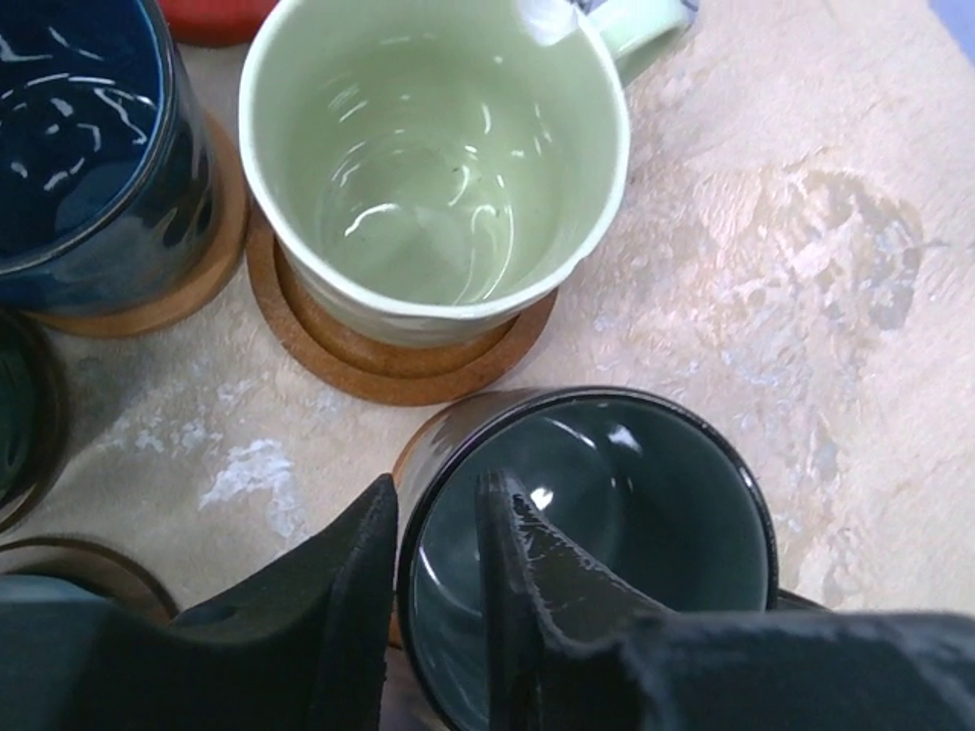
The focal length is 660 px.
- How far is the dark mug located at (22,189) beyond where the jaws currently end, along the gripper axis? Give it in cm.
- The dark mug located at (22,189): 10 centimeters.
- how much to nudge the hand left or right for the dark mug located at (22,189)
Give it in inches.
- Maybe 5 inches left.
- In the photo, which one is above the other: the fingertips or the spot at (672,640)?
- In the photo, the fingertips are above the spot at (672,640).
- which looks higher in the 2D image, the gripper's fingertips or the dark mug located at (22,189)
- The dark mug located at (22,189) is higher in the 2D image.
